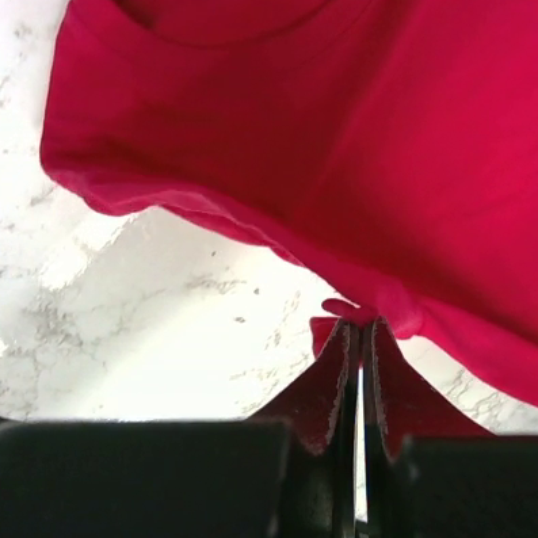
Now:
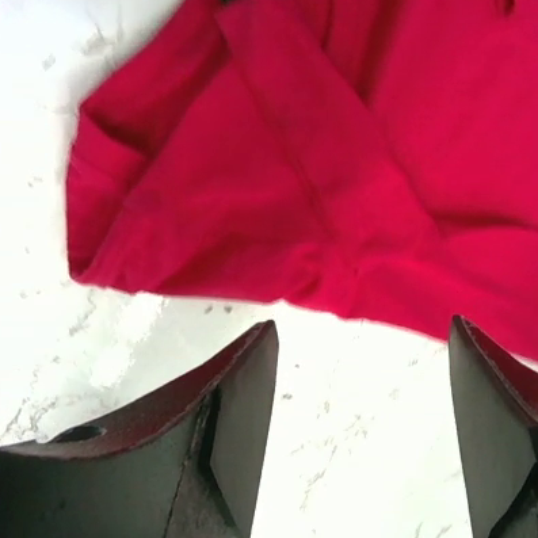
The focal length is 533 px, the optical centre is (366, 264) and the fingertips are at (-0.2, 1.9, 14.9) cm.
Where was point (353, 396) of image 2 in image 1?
[304, 334]
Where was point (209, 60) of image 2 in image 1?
out of view
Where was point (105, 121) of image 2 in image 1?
out of view
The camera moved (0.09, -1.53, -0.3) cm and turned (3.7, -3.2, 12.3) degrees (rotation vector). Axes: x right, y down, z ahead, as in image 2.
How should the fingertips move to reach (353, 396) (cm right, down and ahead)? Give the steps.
Same point in image 1: (304, 334)
Lens distortion: small
With the camera's turn undone = (304, 334) rotated by (-3.7, 3.2, -12.3) degrees = (353, 377)
Disparity in y = 377 − 396 = -19 px
Pixels from centre = 377 − 264 = 113 px
Depth = (focal length × move down − pixels from centre × move ahead) / disparity = (533 × (-1.53) − 113 × (-0.3)) / (-19) = (-815.49 − (-33.9)) / (-19) = -781.59 / (-19) = 41.1 cm
Right of the camera = (x − centre x) × depth / focal length = (353 − 366) × 41.1 / 533 = -1.0 cm
Down from the camera = (y − centre y) × depth / focal length = (396 − 264) × 41.1 / 533 = 10.2 cm
Offset = (right, down, depth) − fingertips = (-1.0, 10.2, 41.1) − (-0.2, 1.9, 14.9) = (-0.8, 8.3, 26.2) cm
Between the fingers? no
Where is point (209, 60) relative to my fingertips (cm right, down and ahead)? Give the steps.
Same point in image 1: out of view, so can't triangulate
Depth ≈ 25.7 cm
Right of the camera = (x − centre x) × depth / focal length = (209 − 366) × 25.7 / 533 = -7.6 cm
Down from the camera = (y − centre y) × depth / focal length = (60 − 264) × 25.7 / 533 = -9.8 cm
Offset = (right, down, depth) − fingertips = (-7.6, -9.8, 25.7) − (-0.2, 1.9, 14.9) = (-7.4, -11.7, 10.8) cm
Between the fingers? no
